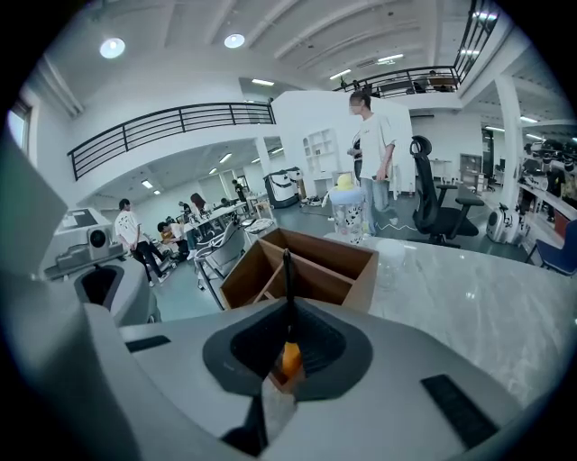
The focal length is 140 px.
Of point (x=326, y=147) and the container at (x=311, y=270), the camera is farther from point (x=326, y=147).
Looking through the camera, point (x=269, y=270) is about 0.28 m away.
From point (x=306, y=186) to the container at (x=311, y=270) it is 4.29 m.
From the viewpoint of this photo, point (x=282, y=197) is 3.74 m away.
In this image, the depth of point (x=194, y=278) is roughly 1.85 m.
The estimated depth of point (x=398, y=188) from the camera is 2.67 m.
